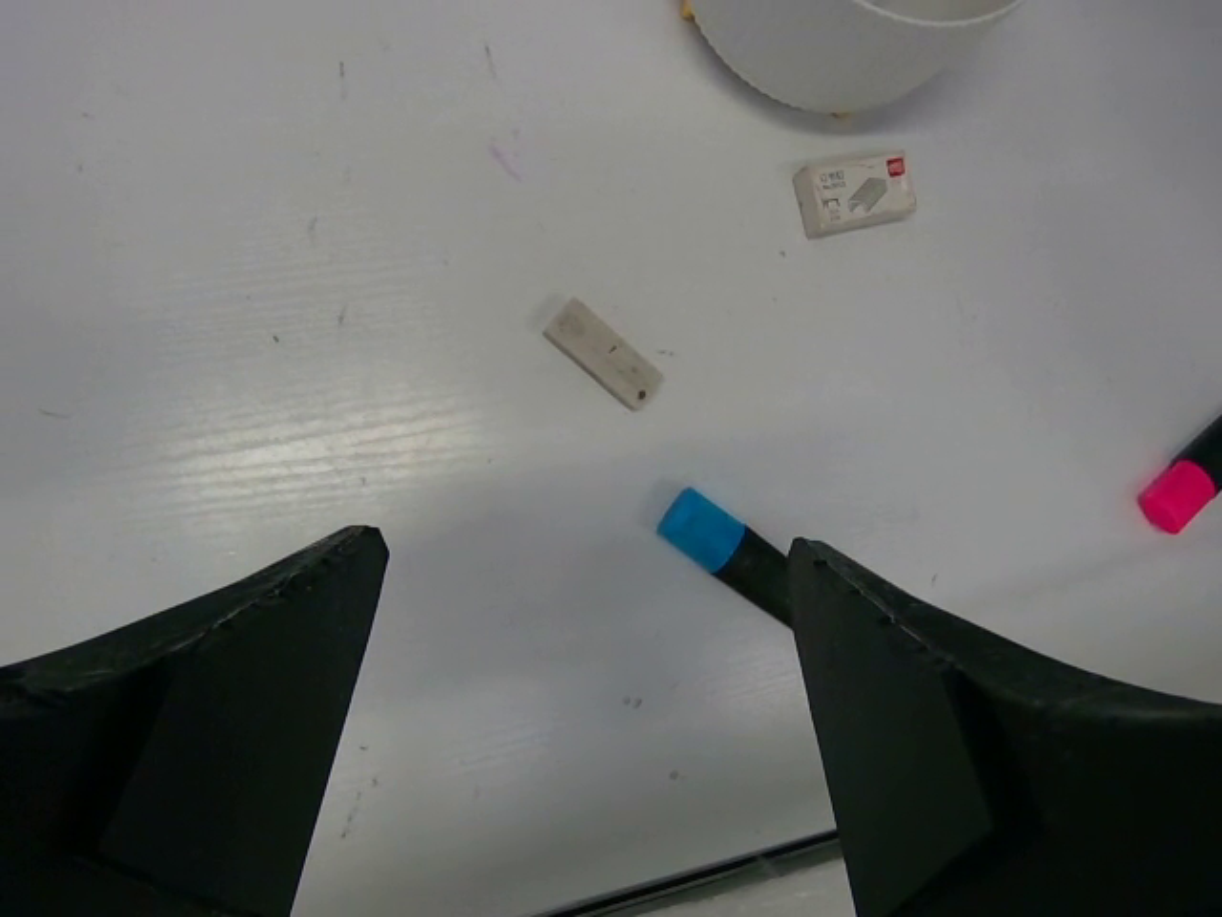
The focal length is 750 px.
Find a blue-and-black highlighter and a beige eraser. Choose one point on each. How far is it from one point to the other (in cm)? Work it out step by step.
Blue-and-black highlighter: pixel (711, 533), depth ≈ 33.3 cm
Beige eraser: pixel (604, 354), depth ≈ 33.6 cm
Gap across the image ≈ 9.3 cm
Depth gap = 33.6 - 33.3 = 0.3 cm
Distance = sqrt(gap across the image^2 + depth gap^2) = sqrt(9.3^2 + 0.3^2) = 9.3 cm
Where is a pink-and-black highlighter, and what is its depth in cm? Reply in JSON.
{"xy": [1179, 491], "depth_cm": 39.4}
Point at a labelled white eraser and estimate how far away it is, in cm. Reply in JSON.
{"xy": [854, 193], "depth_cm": 35.3}
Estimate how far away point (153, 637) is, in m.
0.089
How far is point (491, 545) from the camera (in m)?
0.327
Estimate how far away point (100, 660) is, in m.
0.081
